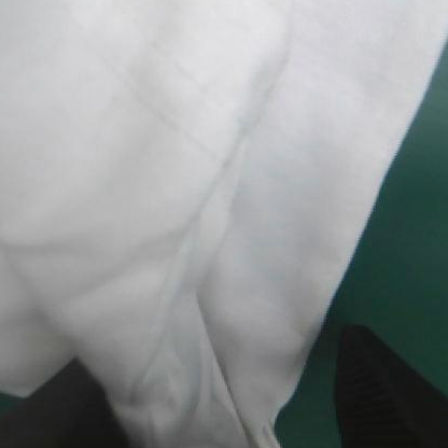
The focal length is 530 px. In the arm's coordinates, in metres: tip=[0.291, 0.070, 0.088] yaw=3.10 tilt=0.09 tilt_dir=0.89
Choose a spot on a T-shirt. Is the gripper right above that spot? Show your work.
T-shirt: at (213, 442)
Where the gripper would land: (239, 353)
Offset right in the picture ≈ -0.005 m
Offset up in the picture ≈ -0.019 m
Picture right, in the arm's axes = (cos(yaw), sin(yaw)) = (cos(3.10), sin(3.10)) = (-0.999, 0.042)
Picture up, in the arm's axes = (-sin(yaw), cos(yaw)) = (-0.042, -0.999)
Move = offset right × picture right + offset up × picture up = -0.005 × (-0.999, 0.042) + (-0.019) × (-0.042, -0.999) = (0.006, 0.019) m
Goal = tip + move = (0.291, 0.070) + (0.006, 0.019) = (0.297, 0.089) m
Length of the move = √(0.006² + 0.019²) = 0.01992 m
Lined up (within 0.02 m)? 0.01992 < 0.02, so yes
